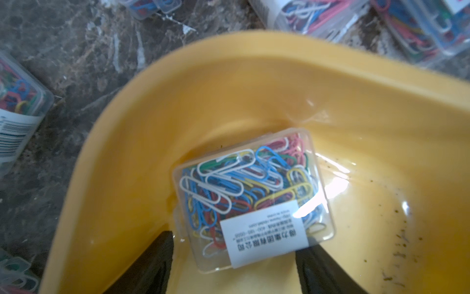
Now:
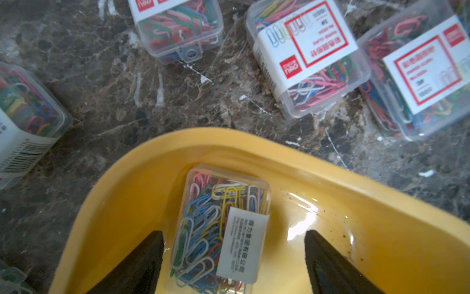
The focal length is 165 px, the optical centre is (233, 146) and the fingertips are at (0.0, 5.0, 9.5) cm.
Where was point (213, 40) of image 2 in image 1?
out of view
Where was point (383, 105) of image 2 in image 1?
[409, 19]
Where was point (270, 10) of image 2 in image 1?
out of view
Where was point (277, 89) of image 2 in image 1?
[270, 16]
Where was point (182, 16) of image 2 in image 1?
out of view
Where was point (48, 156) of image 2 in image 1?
[35, 139]
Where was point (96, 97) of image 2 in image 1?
[74, 69]
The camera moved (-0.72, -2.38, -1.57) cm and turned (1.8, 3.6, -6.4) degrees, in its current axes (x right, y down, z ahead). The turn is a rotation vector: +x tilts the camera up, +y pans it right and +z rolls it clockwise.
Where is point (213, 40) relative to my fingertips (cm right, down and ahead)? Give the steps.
In image 1: out of view, so can't triangulate
Depth by eye ≈ 11.3 cm
Right of the camera ≈ -1.3 cm
Down from the camera ≈ -6.8 cm
From the fingertips = (right, down, depth) − fingertips = (-1.3, -6.8, 11.3) − (0.0, 5.0, 9.5) = (-1.3, -11.8, 1.8) cm
Is that point where the fingertips would close? no
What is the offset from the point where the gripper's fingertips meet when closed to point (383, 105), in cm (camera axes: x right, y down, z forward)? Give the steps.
In image 1: (409, 19)
Lens distortion: small
Without the rotation = (409, 19) rotated by (-1.8, -3.6, 6.4) degrees = (396, 53)
Parallax in y = 53 − 105 = -52 px
Pixels from centre = 53 − 146 = -93 px
Depth = (focal length × move down − pixels from centre × move ahead) ÷ parallax = (165 × (-2.38) − (-93) × (-1.57)) ÷ (-52) = (-392.7 − 146.01) ÷ (-52) = -538.71 ÷ (-52) = 10.4 cm
Right of the camera ≈ 9.5 cm
Down from the camera ≈ -2.4 cm
From the fingertips = (right, down, depth) − fingertips = (9.5, -2.4, 10.4) − (0.0, 5.0, 9.5) = (9.5, -7.4, 0.9) cm
Is that point where the fingertips would close? no
